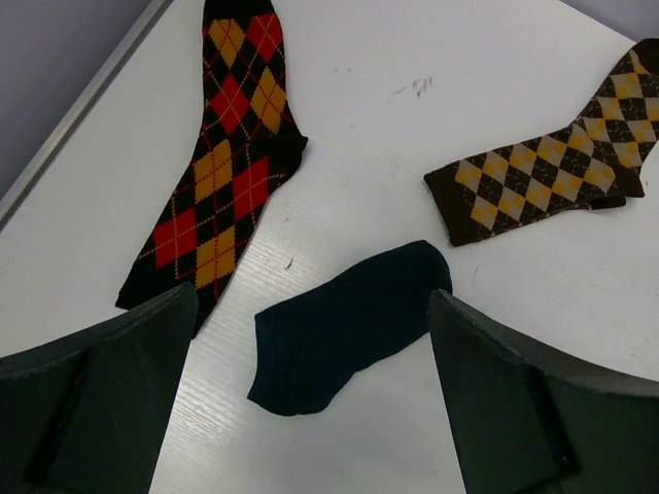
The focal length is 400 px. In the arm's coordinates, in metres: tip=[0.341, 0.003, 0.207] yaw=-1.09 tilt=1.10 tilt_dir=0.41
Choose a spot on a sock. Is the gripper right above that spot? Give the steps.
Sock: pixel (323, 334)
Spot straight below the gripper: (290, 319)
Offset right in the picture ~ 0.027 m
Offset up in the picture ~ -0.012 m
Picture right, in the arm's axes = (cos(yaw), sin(yaw)) = (cos(-1.09), sin(-1.09)) = (0.462, -0.887)
Picture up, in the arm's axes = (-sin(yaw), cos(yaw)) = (0.887, 0.462)
Move = offset right * picture right + offset up * picture up = 0.027 * (0.462, -0.887) + (-0.012) * (0.887, 0.462) = (0.002, -0.029) m
Target = tip + move = (0.341, 0.003) + (0.002, -0.029) = (0.343, -0.026) m
Distance to move = sqrt(0.002**2 + (-0.029)**2) = 0.029 m
Lined up (within 0.02 m)? 0.029 >= 0.02, so no
